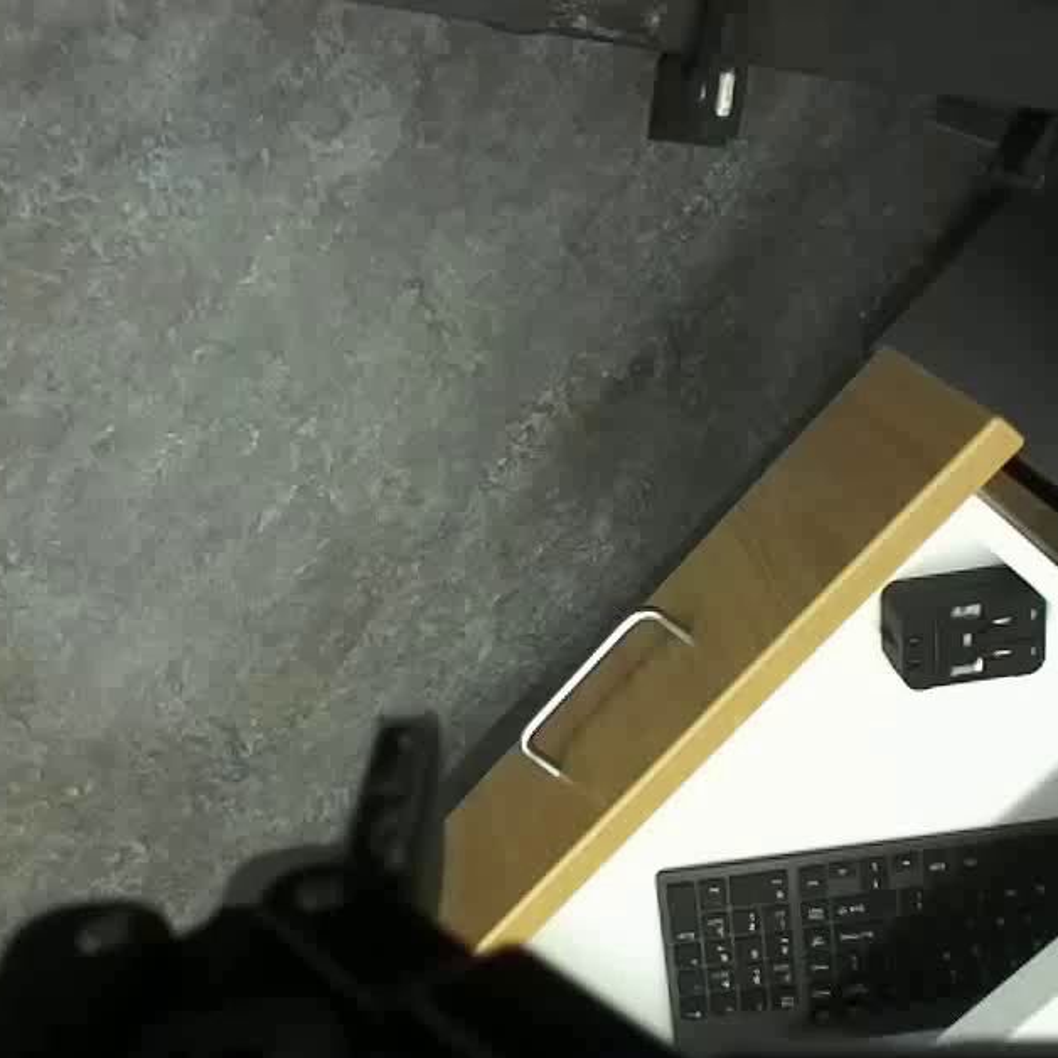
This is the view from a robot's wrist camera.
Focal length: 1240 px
true width of the black adapter	6.2 centimetres.
estimated depth of the black adapter	65.2 centimetres.
length estimate for the black adapter	8.8 centimetres.
